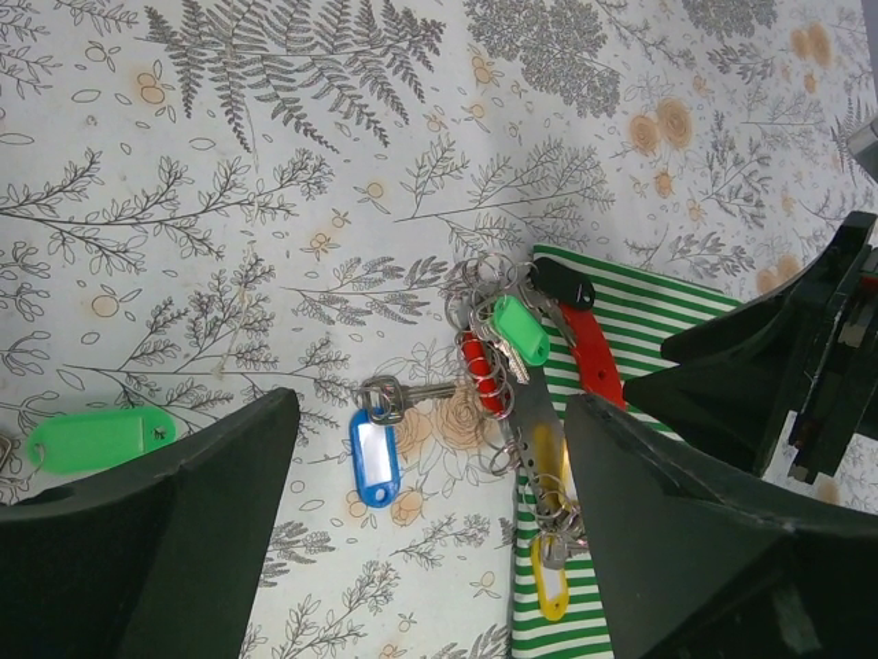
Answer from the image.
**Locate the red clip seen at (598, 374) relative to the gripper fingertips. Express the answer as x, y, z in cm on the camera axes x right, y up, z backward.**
(10.0, -0.5, -18.0)

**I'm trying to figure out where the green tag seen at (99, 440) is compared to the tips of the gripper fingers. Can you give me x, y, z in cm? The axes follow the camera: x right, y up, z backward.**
(-12.7, -2.1, -5.3)

